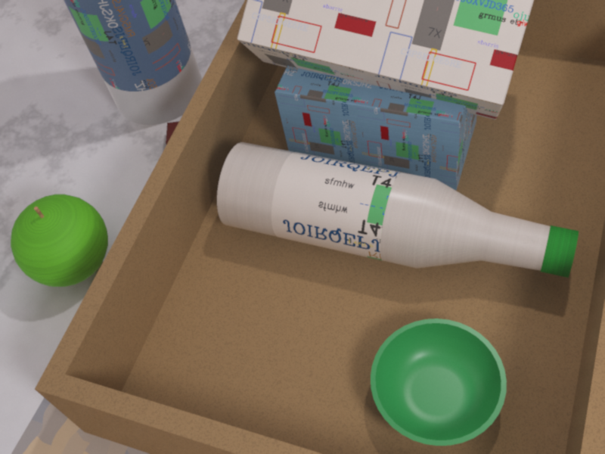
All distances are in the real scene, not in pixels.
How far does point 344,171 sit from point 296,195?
3.5cm

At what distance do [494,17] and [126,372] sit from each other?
32.1 cm

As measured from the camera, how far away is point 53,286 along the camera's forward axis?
1.738ft

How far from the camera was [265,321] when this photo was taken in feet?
1.673

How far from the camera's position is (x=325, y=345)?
1.623 ft

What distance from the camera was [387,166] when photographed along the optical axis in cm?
55.0

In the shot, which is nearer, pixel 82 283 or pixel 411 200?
pixel 411 200

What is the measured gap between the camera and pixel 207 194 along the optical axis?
1.837 ft

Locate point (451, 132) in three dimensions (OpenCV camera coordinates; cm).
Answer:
(9.7, -6.1, 49.5)

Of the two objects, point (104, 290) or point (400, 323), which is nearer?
point (104, 290)

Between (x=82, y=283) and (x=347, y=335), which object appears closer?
(x=347, y=335)

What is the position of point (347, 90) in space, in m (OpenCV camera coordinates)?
(0.030, -0.092, 0.512)

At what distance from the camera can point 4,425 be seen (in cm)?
49.8

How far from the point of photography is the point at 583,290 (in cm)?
49.1

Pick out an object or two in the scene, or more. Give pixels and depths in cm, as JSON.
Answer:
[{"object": "bowl", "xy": [438, 382], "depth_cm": 46.7}, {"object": "bottle", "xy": [378, 213], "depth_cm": 47.9}]

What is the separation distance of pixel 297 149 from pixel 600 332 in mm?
260

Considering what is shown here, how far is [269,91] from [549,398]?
32.4cm

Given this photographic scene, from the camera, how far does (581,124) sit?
0.564m
